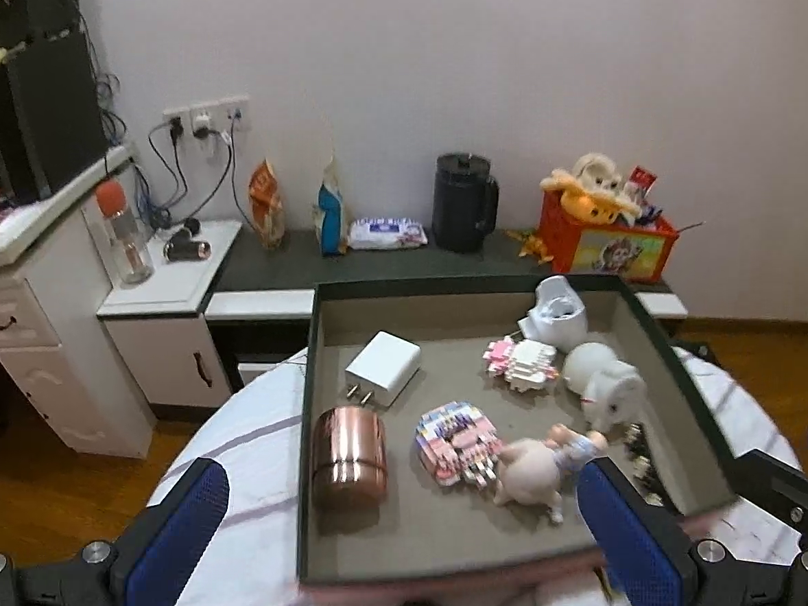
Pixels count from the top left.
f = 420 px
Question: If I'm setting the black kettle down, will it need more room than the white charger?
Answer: Yes

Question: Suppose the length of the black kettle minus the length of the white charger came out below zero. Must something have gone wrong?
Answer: Yes

